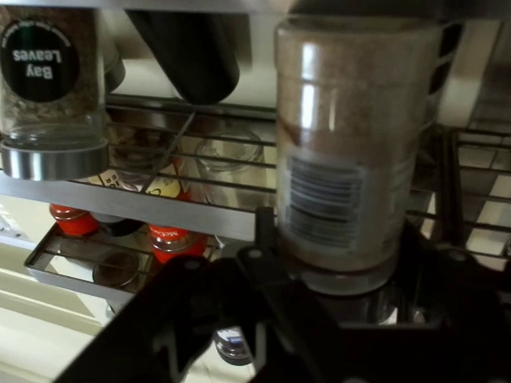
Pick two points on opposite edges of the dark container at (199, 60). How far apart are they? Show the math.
Real size ≈ 3.8 cm
Edges: (159, 65), (224, 22)
Size in pixels = √((224 − 159)² + (65 − 22)²) = 78 px
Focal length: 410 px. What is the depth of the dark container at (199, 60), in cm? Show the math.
Distance from the camera = focal length × real size ÷ size in pixels = 410 × 3.8 ÷ 78 = 20.0 cm
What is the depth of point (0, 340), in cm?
112.4
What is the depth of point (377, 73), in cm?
10.1
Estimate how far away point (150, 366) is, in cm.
8.3
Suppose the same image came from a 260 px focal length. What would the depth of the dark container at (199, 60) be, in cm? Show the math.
Distance from the camera = focal length × real size ÷ size in pixels = 260 × 3.8 ÷ 78 = 12.7 cm
